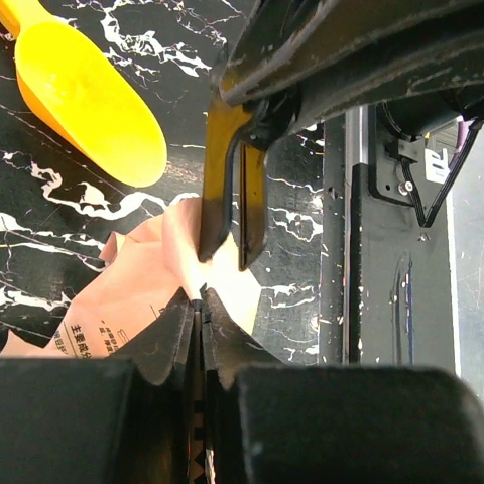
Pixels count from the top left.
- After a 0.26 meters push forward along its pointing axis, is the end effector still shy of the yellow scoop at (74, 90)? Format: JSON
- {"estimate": false}
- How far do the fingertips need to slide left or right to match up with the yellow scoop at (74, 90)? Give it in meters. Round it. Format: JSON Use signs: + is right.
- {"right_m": -0.09}
